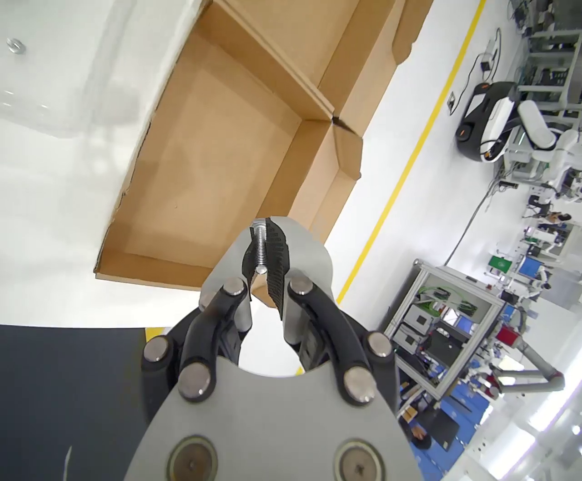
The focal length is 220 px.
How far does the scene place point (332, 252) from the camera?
1683mm

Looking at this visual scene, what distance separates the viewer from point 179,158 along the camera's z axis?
295mm

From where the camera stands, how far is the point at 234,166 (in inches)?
13.39

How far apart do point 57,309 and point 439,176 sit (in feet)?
9.063

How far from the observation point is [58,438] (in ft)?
1.152

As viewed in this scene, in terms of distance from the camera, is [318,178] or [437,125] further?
[437,125]

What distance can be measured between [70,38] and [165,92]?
0.099 meters

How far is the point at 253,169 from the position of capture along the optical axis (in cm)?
36.0

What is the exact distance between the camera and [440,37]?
56.04 inches

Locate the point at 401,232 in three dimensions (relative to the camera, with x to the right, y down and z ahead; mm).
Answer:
(1235, -19, 2122)

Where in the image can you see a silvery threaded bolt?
(259,250)

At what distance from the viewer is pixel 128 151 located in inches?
10.43

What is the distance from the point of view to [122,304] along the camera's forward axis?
12.91 inches

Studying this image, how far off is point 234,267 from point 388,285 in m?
2.708

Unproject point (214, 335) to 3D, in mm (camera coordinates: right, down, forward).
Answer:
(-20, 32, 70)

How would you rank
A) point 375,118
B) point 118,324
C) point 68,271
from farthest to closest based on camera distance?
point 375,118
point 118,324
point 68,271

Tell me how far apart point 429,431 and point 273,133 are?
3023 millimetres

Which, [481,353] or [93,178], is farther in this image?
[481,353]
